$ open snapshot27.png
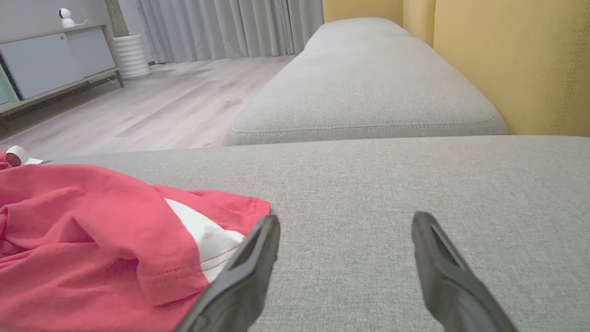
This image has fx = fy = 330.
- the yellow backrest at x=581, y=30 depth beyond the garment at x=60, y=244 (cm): 21.1
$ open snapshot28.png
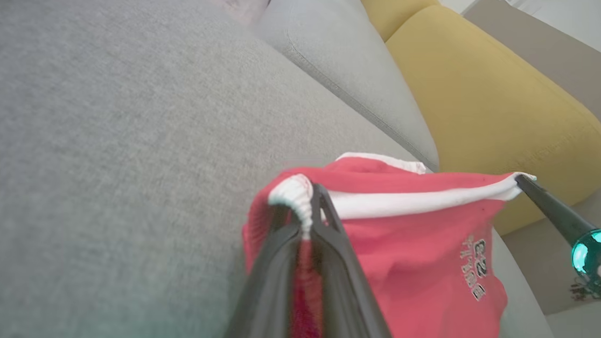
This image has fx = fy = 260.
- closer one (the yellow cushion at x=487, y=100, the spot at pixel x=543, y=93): spot at pixel x=543, y=93
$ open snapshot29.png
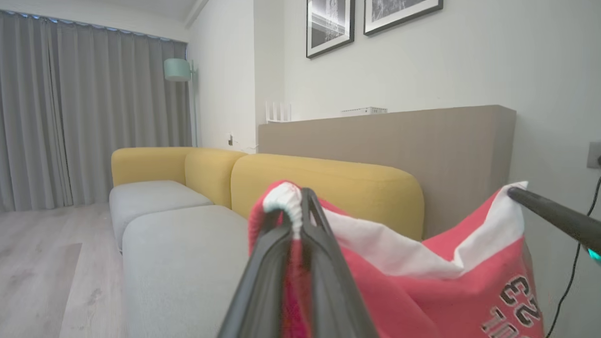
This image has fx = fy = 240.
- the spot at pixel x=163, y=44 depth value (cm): 316.6
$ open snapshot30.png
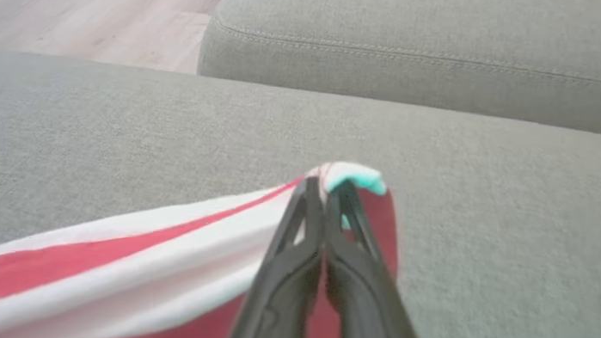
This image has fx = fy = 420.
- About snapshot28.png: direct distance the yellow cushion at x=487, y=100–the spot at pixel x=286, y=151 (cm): 81.9
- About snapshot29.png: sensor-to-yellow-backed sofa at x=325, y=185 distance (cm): 91.0
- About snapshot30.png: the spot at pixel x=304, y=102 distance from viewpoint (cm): 30.4
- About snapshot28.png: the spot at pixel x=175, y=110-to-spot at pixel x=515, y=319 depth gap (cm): 15.9
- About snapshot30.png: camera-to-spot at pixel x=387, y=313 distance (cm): 6.7
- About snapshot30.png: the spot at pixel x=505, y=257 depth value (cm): 19.6
